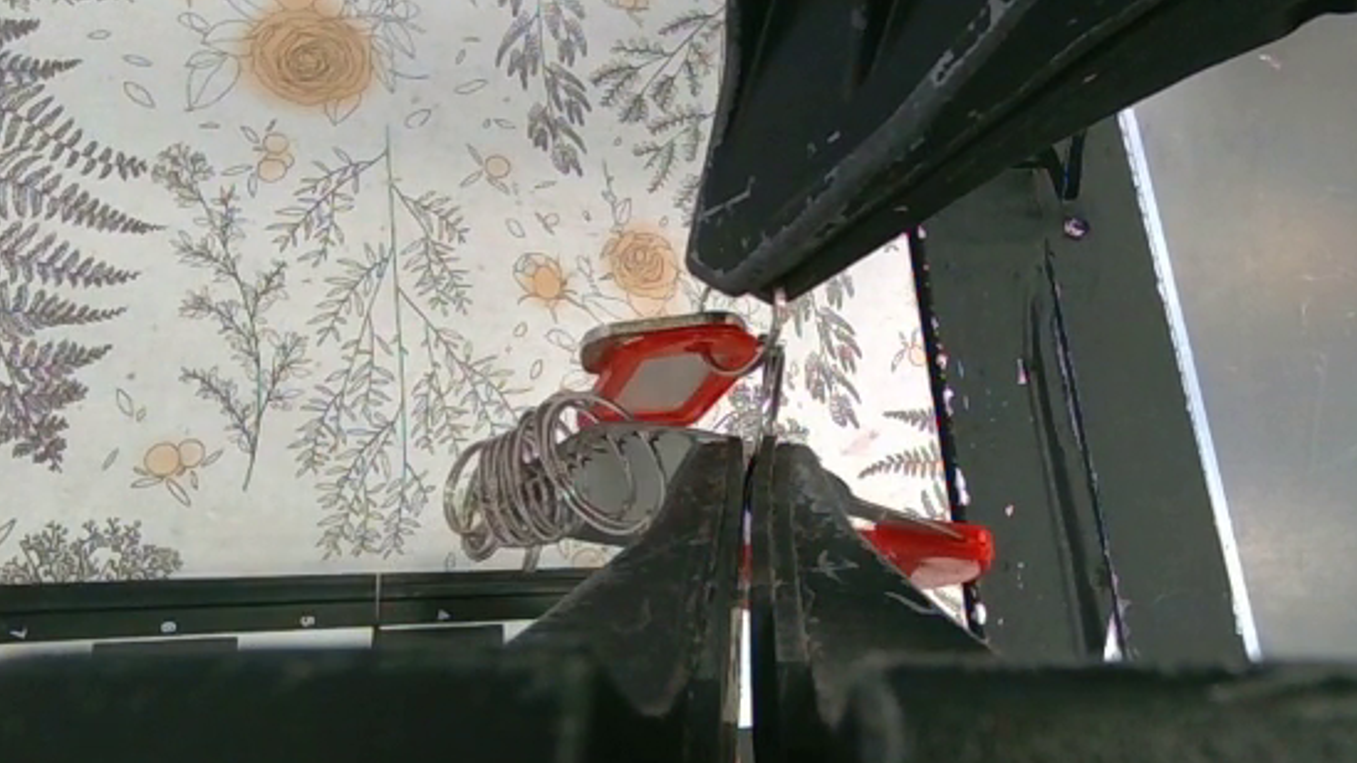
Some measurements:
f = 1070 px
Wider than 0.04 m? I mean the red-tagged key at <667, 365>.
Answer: No.
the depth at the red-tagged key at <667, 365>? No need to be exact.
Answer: About 0.16 m.
